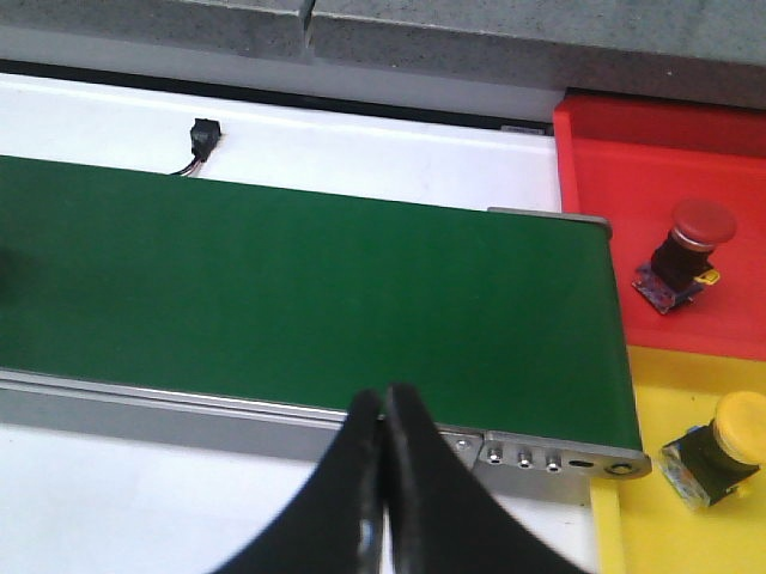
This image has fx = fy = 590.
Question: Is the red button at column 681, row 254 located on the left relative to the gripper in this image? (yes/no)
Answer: no

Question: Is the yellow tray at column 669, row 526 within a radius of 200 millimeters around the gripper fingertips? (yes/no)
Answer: no

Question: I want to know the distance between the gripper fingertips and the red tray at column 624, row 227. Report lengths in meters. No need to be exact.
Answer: 0.40 meters

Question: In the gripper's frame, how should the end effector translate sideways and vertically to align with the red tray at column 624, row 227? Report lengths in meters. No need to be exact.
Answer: 0.19 meters right, 0.06 meters down

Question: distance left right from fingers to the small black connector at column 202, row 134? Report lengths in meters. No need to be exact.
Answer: 0.15 meters left

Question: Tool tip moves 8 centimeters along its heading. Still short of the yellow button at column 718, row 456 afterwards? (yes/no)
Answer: yes

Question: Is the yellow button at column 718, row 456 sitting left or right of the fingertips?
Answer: right

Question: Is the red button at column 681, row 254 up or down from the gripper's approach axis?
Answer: down

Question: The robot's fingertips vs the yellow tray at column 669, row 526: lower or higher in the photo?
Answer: higher

